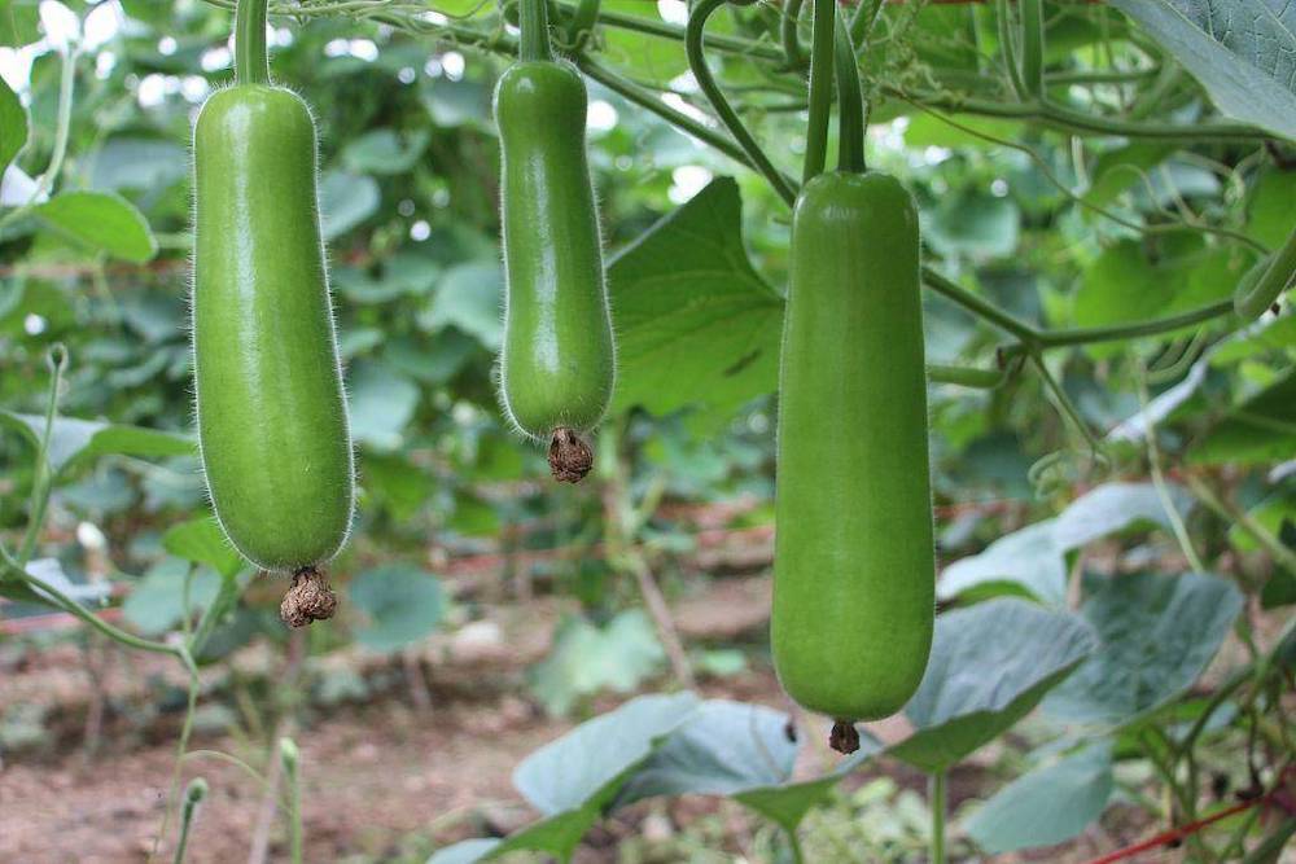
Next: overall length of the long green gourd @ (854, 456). Along its longest axis, the long green gourd @ (854, 456) measures 220 mm.
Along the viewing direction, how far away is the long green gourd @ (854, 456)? The long green gourd @ (854, 456) is at a depth of 743 mm.
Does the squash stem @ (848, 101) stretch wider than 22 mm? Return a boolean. False
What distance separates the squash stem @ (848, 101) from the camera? The distance from the camera to the squash stem @ (848, 101) is 769 mm.
